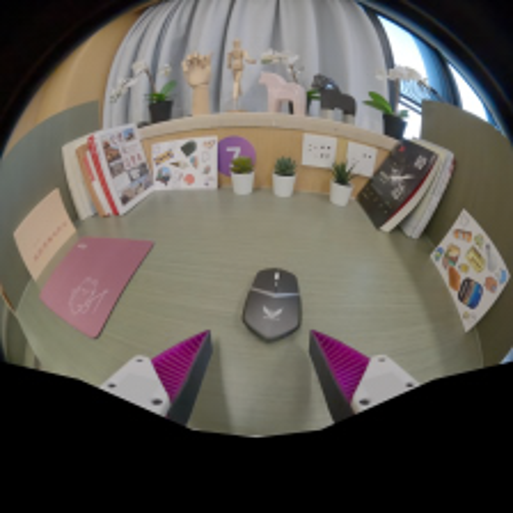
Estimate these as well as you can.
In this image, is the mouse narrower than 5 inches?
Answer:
yes
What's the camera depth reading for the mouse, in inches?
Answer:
8.3 inches
